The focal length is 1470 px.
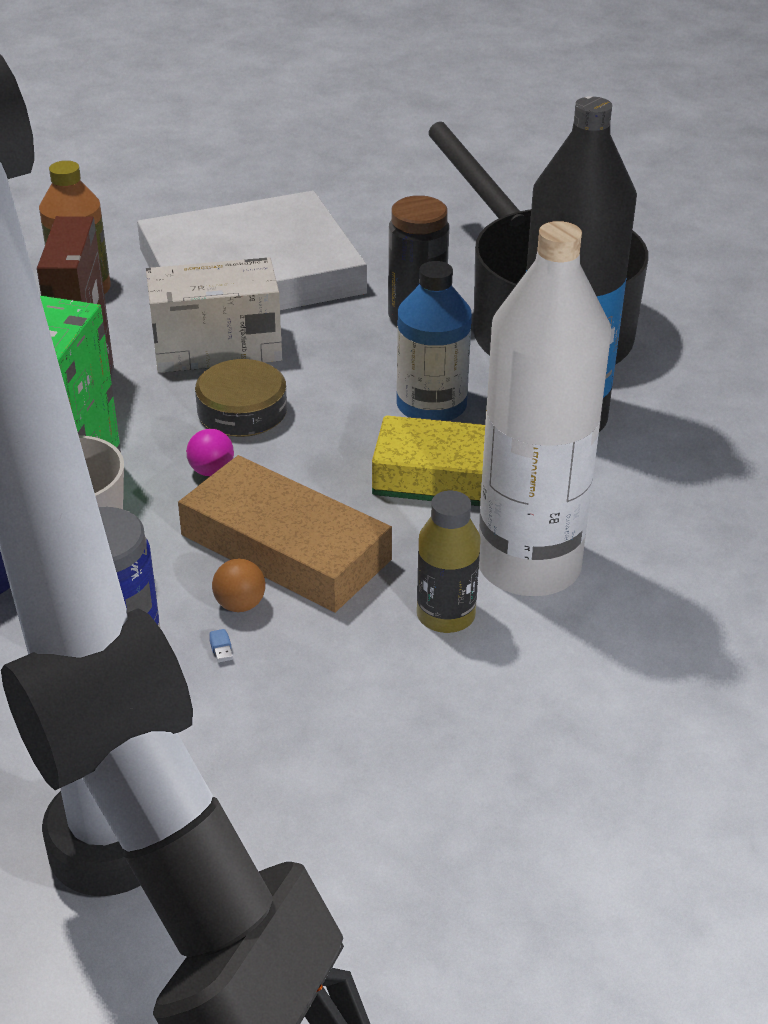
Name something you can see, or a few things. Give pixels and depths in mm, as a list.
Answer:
- sponge (428,458): 1279 mm

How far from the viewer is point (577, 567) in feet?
3.966

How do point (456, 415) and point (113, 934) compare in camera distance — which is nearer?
point (113, 934)

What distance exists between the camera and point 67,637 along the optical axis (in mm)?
681

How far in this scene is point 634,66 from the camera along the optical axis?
201.6 centimetres

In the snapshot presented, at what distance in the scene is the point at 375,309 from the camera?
1.536 metres

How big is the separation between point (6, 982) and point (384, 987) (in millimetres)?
238

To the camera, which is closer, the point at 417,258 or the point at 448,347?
the point at 448,347

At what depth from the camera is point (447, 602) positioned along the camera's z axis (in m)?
1.148

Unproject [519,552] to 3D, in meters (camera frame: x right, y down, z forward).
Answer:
(0.108, 0.032, 1.175)

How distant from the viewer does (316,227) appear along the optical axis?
1594 mm

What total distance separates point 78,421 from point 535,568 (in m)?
0.396

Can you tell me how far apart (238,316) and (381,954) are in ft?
2.245

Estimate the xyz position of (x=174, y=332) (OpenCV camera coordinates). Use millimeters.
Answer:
(-202, -173, 1417)

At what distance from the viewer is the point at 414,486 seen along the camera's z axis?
1.286 metres

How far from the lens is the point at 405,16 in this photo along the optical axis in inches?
84.53

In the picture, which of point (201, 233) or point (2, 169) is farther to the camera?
point (201, 233)

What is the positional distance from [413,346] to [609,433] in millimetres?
203
